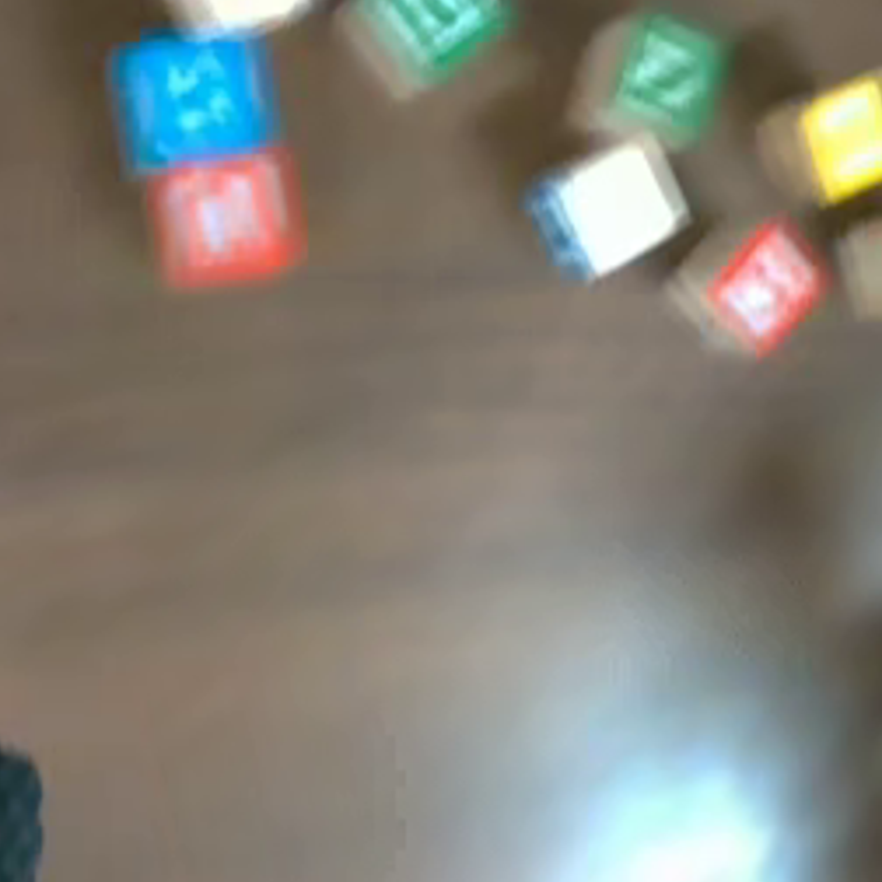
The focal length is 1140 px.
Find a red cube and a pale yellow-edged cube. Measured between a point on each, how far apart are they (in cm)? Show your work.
Red cube: pixel (225, 222), depth: about 29.5 cm
Pale yellow-edged cube: pixel (834, 134), depth: about 36.3 cm
Gap in the image plane: about 17.7 cm
Depth gap = 36.3 - 29.5 = 6.8 cm
Distance = sqrt(gap in the image plane^2 + depth gap^2) = sqrt(17.7^2 + 6.8^2) = 19.0 cm
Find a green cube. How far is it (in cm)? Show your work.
Location: (652, 71)
Opposite edges: (590, 63), (719, 95)
Size in pixels = sqrt((719 - 590)^2 + (95 - 63)^2) = 133 px
Physical size: about 4.0 cm
Distance = focal length * physical size / size in pixels = 1140 * 4.0 / 133 = 34.3 cm
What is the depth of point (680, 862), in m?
0.411
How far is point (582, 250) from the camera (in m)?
0.337
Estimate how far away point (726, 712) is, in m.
0.410
